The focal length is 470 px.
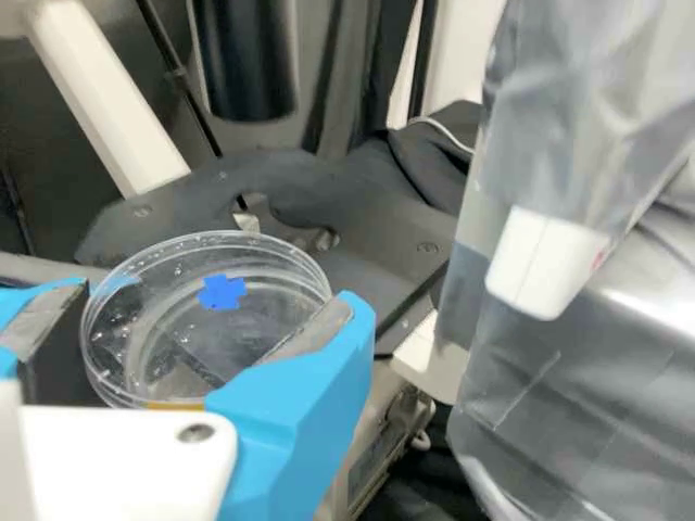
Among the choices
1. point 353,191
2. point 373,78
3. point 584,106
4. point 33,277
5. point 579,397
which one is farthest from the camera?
point 373,78

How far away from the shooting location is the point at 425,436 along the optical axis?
388 mm

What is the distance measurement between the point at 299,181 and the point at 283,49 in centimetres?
12.4

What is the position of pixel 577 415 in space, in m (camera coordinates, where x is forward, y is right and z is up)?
(0.151, 0.071, -0.049)

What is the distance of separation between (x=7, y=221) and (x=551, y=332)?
935 millimetres

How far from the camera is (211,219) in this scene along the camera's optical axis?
289 millimetres

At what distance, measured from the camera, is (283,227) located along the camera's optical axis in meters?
0.298

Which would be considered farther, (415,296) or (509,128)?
(415,296)

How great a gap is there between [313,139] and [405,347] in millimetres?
838

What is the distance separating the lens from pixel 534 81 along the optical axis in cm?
10.9

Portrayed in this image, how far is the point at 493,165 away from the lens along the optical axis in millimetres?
120

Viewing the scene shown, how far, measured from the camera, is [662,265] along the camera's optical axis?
0.135m

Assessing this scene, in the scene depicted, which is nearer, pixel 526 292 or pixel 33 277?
pixel 526 292

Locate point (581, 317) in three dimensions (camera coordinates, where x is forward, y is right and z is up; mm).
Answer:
(135, 65, -16)

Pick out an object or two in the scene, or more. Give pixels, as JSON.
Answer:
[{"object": "round clear petri dish", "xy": [196, 339]}]

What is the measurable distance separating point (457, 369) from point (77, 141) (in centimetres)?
83.5

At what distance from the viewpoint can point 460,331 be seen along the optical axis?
0.189m

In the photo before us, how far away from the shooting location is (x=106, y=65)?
331 mm
